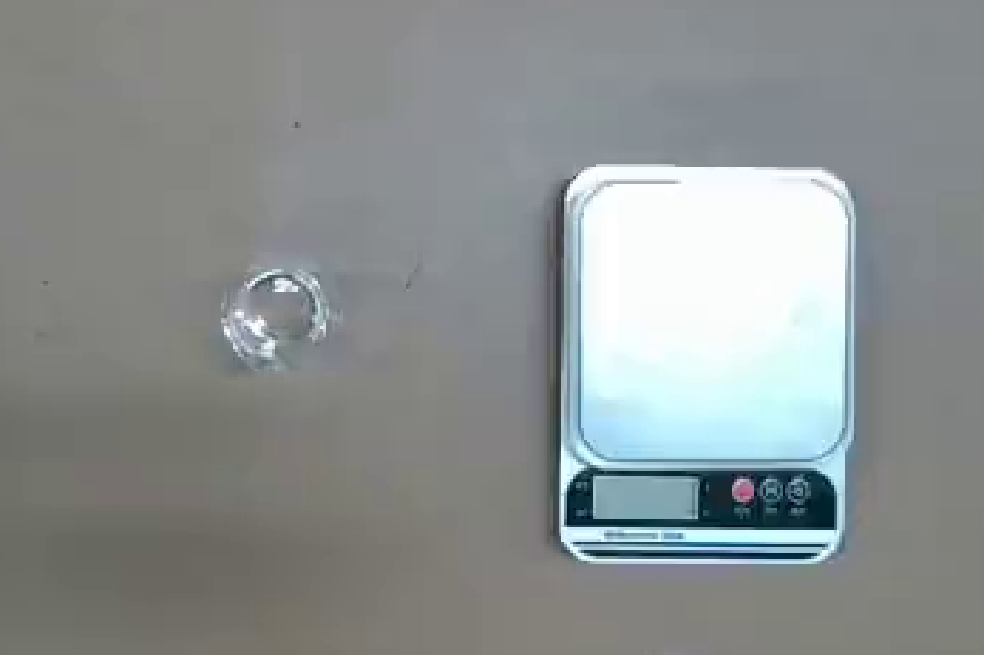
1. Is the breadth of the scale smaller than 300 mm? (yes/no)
yes
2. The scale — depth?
546 mm
